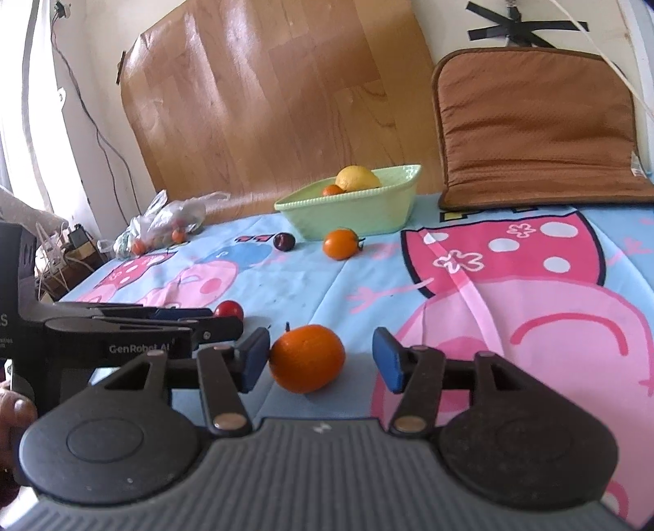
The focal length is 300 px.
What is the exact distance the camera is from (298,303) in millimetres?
247

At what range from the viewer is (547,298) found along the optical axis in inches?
6.14

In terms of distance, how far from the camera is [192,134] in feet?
2.081

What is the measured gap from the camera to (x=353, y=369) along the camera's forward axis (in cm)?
16.6

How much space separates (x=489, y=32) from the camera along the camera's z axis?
1.049 ft

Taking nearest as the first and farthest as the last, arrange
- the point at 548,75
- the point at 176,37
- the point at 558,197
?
the point at 558,197 → the point at 548,75 → the point at 176,37

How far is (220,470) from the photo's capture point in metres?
0.041

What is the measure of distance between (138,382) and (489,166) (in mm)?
503

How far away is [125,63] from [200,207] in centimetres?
52.0

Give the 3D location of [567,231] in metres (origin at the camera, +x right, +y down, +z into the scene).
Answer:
(0.230, -0.028, 0.213)

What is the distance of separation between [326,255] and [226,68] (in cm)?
47.8

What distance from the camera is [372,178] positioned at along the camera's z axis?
0.401m

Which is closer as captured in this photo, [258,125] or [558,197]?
[558,197]

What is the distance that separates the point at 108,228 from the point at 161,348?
86.2 cm

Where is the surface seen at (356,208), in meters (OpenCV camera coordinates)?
(0.039, -0.057, 0.319)

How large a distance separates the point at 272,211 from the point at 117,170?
23.34 inches

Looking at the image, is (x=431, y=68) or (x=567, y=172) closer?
(x=567, y=172)

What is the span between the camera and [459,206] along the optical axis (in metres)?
0.332

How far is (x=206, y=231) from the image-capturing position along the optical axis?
60.8 cm

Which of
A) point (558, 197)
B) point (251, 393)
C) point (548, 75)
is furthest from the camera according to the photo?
point (548, 75)

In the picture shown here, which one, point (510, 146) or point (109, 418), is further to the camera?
point (510, 146)

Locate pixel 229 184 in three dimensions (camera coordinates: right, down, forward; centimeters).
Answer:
(-20.9, -18.1, 66.9)

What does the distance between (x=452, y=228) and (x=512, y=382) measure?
0.836 feet
